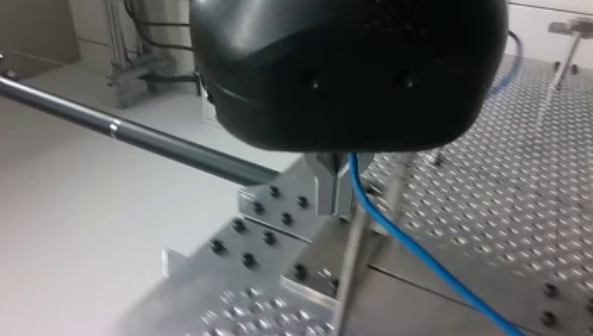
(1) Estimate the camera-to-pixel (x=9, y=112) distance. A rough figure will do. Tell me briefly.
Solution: From where the picture was taken, pixel (x=9, y=112) is about 204 cm away.
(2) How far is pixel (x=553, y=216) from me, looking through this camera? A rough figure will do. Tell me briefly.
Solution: The camera is separated from pixel (x=553, y=216) by 41 cm.
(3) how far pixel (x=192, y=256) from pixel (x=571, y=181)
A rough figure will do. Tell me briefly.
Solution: Pixel (x=192, y=256) and pixel (x=571, y=181) sit about 41 cm from each other.
